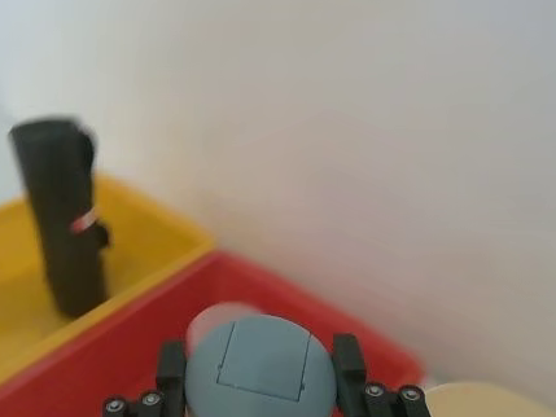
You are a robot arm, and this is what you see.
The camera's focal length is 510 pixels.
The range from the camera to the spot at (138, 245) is 446 mm.
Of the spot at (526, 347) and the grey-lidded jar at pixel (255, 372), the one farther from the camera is the spot at (526, 347).
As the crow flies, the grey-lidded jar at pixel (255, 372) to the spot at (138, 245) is 315 mm.
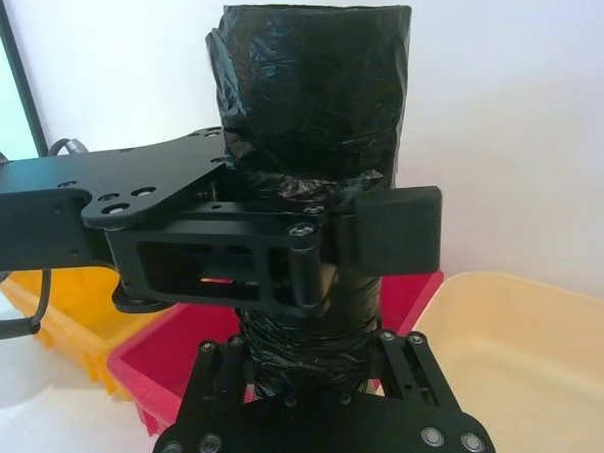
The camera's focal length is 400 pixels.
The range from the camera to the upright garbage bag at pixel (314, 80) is 86 mm.
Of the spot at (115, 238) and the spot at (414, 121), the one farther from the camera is the spot at (414, 121).
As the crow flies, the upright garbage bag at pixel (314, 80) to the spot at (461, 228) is 370 mm.
